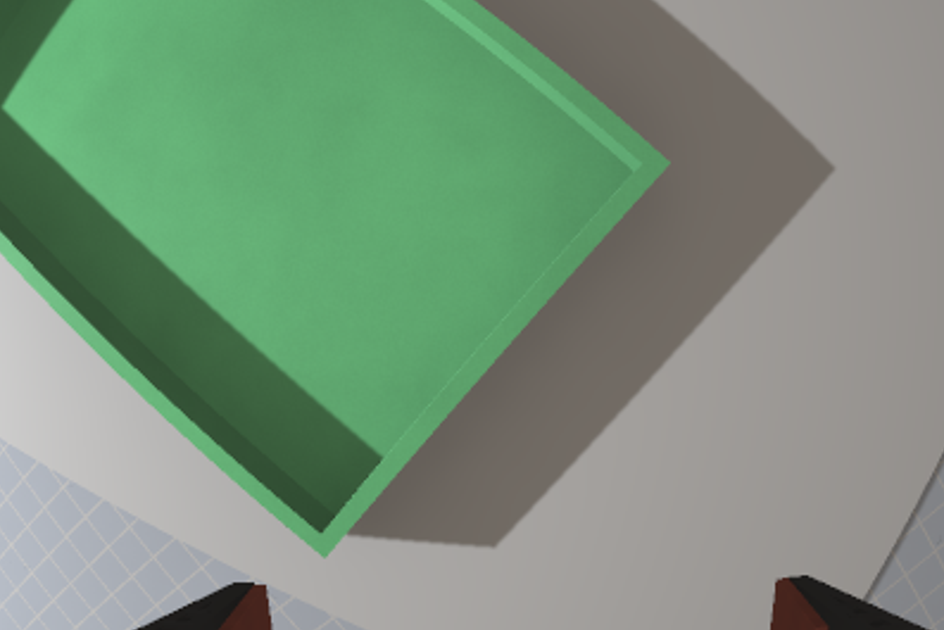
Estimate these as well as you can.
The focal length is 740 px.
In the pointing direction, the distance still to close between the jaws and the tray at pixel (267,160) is 78 millimeters.
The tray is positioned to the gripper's left.
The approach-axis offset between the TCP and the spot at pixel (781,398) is 78 millimeters.
